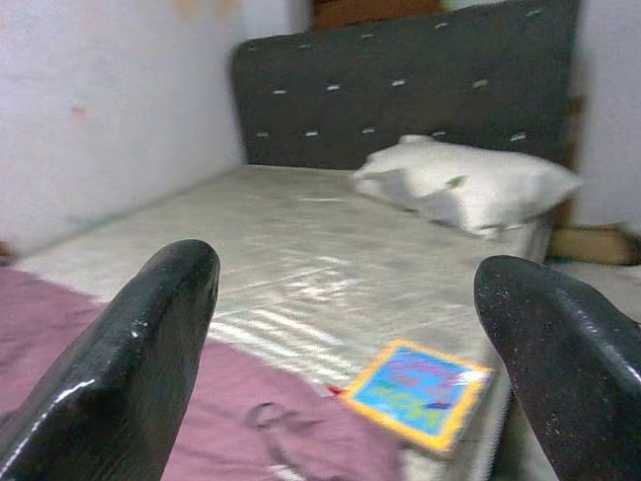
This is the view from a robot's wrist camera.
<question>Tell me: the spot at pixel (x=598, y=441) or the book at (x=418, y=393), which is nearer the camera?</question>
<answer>The spot at pixel (x=598, y=441).</answer>
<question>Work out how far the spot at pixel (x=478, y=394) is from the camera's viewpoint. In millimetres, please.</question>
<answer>573 mm.</answer>
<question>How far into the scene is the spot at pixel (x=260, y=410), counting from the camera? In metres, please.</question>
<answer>0.574 m.</answer>
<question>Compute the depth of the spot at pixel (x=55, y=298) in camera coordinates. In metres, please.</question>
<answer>0.935 m.</answer>
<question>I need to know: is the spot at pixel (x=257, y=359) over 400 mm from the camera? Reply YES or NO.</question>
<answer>YES.</answer>
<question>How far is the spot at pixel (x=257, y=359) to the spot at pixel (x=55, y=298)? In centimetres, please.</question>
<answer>57.5 cm.</answer>
